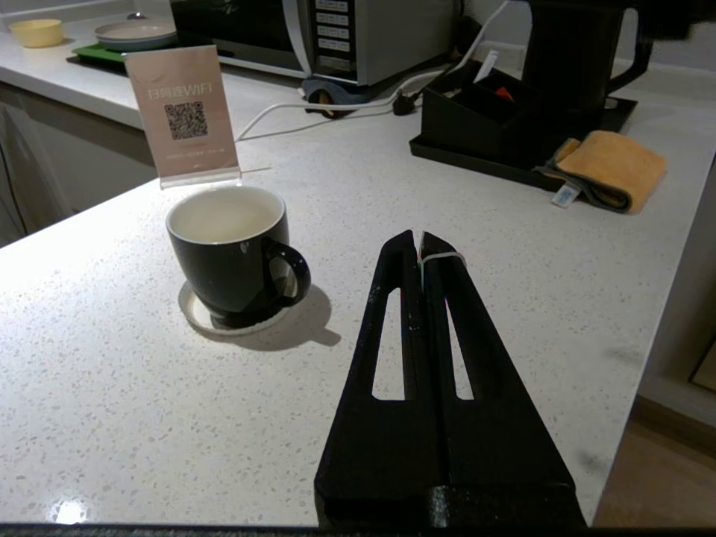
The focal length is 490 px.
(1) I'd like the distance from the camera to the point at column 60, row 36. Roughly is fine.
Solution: 124 cm.
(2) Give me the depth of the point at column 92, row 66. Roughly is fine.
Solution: 108 cm, roughly.
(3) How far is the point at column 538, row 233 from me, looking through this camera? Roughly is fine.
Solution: 52 cm or so.
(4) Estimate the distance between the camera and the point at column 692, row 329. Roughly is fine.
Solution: Maybe 104 cm.
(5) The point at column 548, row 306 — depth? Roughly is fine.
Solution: Roughly 43 cm from the viewpoint.
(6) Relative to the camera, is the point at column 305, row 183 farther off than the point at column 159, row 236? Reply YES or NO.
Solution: YES
